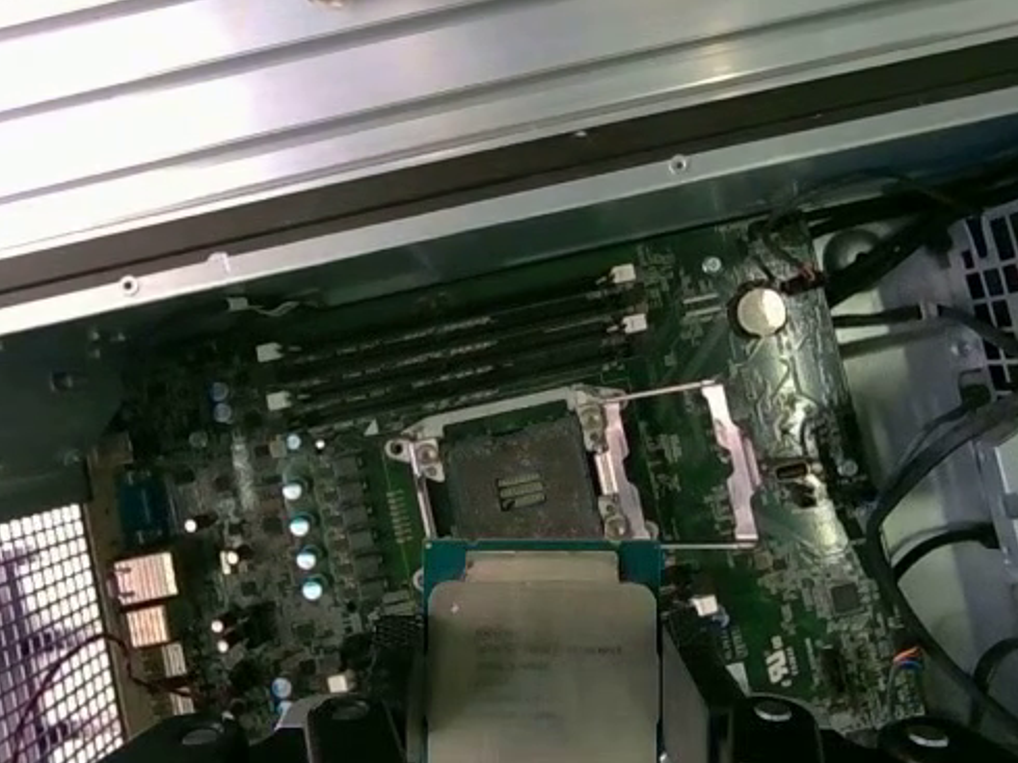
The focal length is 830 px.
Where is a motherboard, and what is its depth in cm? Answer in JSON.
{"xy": [645, 389], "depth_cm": 34.5}
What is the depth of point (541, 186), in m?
0.20
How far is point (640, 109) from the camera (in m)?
0.37
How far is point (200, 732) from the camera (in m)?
0.10
